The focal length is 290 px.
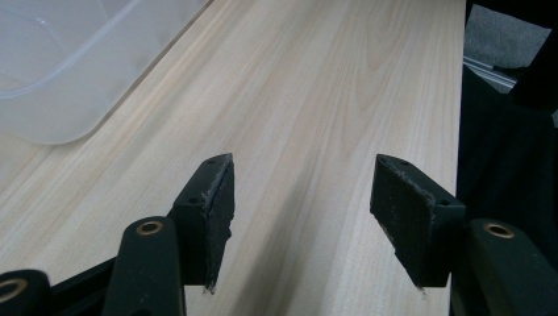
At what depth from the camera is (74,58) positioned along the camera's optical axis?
0.120 meters

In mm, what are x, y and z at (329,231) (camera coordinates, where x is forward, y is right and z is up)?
(151, 27, -39)

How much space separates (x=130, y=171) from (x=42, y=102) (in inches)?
1.99

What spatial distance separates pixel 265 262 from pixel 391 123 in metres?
0.124

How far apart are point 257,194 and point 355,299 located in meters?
0.072

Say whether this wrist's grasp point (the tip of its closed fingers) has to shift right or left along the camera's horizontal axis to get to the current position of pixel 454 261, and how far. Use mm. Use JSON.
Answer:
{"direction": "right", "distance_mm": 33}

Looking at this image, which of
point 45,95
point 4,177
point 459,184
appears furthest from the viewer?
point 459,184

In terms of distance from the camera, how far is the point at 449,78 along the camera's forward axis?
222mm

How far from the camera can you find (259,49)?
0.213m

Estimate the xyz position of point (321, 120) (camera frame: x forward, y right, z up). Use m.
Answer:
(0.187, 0.028, 0.025)

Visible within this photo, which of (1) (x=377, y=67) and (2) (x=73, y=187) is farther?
(1) (x=377, y=67)

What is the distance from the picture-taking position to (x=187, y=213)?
6.8 cm

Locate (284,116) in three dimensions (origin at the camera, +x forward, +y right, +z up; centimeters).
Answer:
(18.5, 0.4, 2.7)

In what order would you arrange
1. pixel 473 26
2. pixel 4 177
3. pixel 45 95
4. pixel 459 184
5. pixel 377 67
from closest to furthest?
1. pixel 45 95
2. pixel 4 177
3. pixel 377 67
4. pixel 459 184
5. pixel 473 26

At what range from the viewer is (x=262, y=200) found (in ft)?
0.510

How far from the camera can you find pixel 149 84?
0.184 m

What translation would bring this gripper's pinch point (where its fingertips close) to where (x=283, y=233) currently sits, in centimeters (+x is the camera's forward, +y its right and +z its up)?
(3.4, -0.7, -3.2)

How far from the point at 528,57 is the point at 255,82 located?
174.3 centimetres

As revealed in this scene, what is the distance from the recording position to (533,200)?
227mm

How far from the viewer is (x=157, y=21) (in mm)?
170

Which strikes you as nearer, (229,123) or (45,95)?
(45,95)

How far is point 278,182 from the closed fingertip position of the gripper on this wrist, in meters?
0.050

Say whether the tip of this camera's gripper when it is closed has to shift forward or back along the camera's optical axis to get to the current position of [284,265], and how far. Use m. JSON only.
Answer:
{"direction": "forward", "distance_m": 0.027}

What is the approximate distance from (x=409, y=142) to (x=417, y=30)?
124 millimetres

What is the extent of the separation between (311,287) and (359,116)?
0.113 m

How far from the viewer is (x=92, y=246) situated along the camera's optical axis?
13.4 cm
